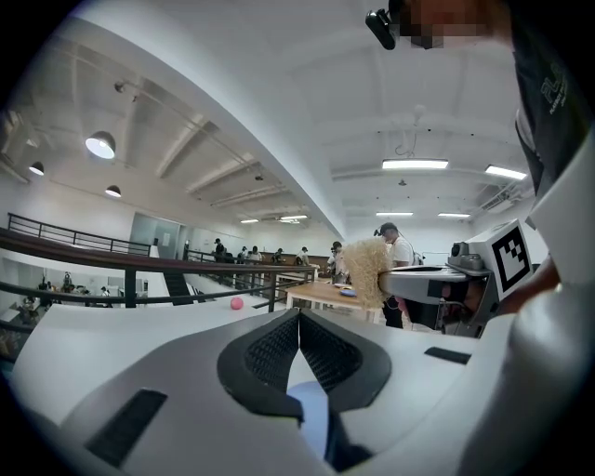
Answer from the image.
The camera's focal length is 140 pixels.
Q: Need the closer of pixel <356, 164> and pixel <361, 141> to the camera.
A: Of pixel <356, 164> and pixel <361, 141>, the shallower in depth is pixel <361, 141>.
Q: Need the closer of pixel <216, 205> and pixel <198, 160> to the camera.
A: Of pixel <216, 205> and pixel <198, 160>, the shallower in depth is pixel <198, 160>.
Q: Need the closer of pixel <382, 189> and pixel <228, 155> to the camera.
A: Of pixel <382, 189> and pixel <228, 155>, the shallower in depth is pixel <228, 155>.
Q: How far off is pixel <216, 205> from pixel <198, 160>? I need it in metres.
A: The direct distance between pixel <198, 160> and pixel <216, 205> works out to 2.99 m.
Q: What's the camera's distance to pixel <343, 152>? I need it in metres.
A: The z-distance from the camera to pixel <343, 152> is 2.84 m.
